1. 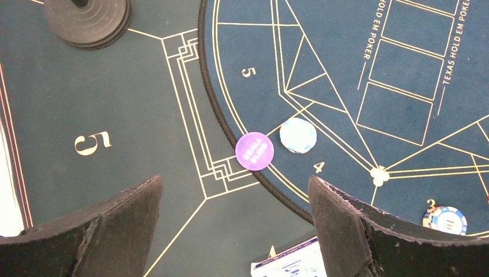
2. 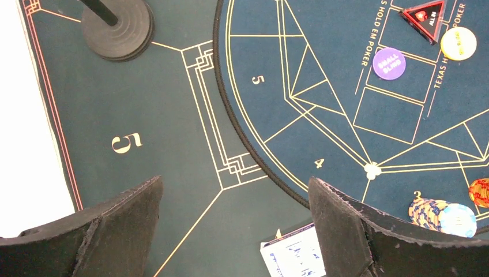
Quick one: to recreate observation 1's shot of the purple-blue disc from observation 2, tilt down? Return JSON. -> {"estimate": "no"}
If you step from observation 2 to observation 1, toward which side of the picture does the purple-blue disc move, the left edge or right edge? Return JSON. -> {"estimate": "left edge"}
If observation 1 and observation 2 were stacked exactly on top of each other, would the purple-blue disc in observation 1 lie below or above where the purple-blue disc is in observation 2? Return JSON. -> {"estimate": "below"}
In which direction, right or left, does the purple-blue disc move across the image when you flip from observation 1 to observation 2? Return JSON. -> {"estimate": "right"}
